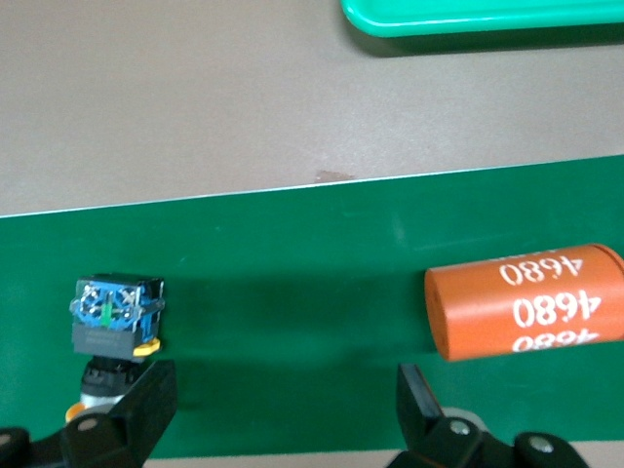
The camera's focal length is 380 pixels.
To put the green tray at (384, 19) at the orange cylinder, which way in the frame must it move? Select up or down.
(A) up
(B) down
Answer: (B) down
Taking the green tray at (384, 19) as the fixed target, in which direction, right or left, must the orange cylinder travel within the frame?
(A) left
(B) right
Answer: (A) left
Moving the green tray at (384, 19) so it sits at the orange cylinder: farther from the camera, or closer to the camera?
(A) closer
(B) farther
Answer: (A) closer
